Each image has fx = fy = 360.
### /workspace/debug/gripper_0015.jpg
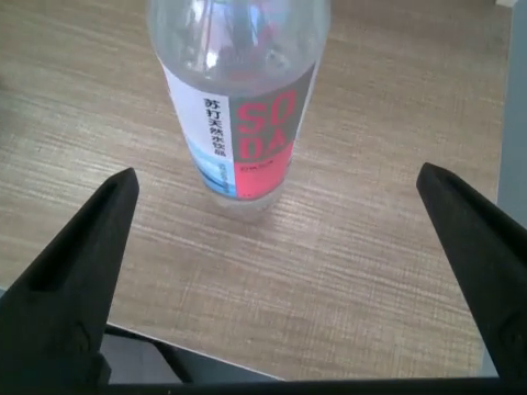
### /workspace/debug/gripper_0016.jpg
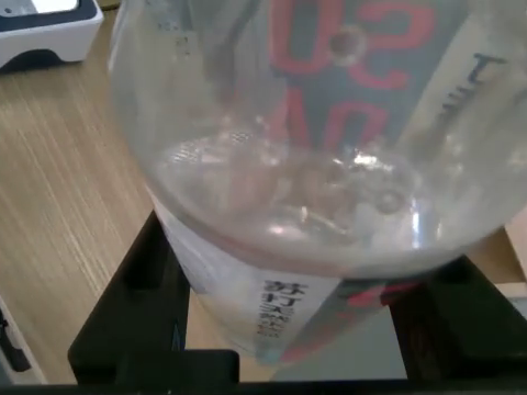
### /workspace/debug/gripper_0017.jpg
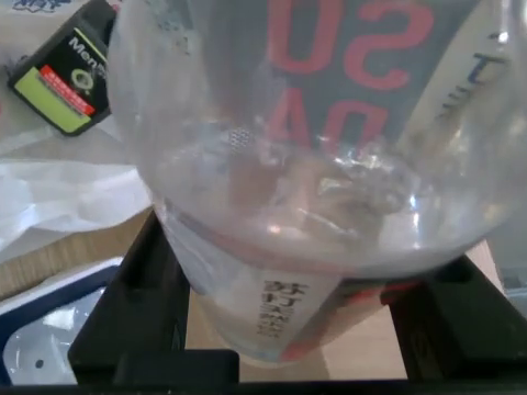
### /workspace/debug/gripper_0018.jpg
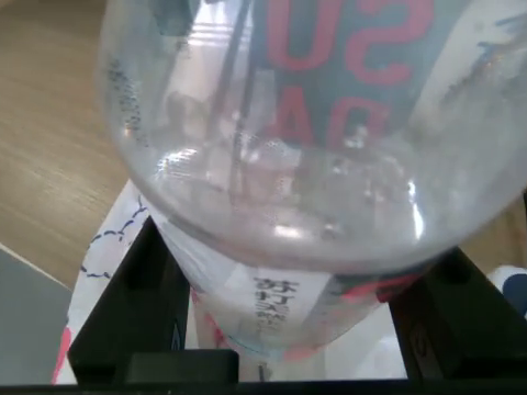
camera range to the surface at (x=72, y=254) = 29.1 centimetres
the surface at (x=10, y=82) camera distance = 43.9 centimetres
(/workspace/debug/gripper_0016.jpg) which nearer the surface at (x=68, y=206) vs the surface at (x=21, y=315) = The surface at (x=21, y=315)
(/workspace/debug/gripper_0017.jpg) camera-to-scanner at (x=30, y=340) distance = 17.3 centimetres
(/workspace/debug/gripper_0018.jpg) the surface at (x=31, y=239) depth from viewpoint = 30.3 centimetres
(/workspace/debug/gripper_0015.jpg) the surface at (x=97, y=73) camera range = 27.5 centimetres
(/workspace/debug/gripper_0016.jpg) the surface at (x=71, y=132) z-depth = 31.8 centimetres
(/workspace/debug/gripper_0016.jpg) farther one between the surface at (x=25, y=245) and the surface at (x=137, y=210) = The surface at (x=137, y=210)
